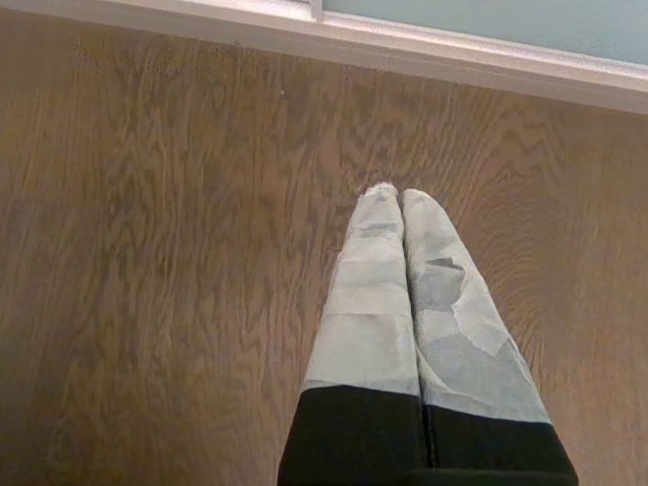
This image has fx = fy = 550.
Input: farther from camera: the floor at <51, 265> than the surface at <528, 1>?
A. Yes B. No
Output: A
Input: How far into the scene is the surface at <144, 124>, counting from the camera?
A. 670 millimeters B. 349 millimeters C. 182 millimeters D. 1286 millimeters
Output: A
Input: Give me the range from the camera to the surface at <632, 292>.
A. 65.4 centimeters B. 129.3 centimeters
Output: A
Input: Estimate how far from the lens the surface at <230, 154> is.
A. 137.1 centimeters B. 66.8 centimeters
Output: B
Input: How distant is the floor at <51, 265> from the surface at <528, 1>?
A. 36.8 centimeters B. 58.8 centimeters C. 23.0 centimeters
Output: B
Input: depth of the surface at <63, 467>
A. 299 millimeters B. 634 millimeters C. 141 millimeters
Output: B
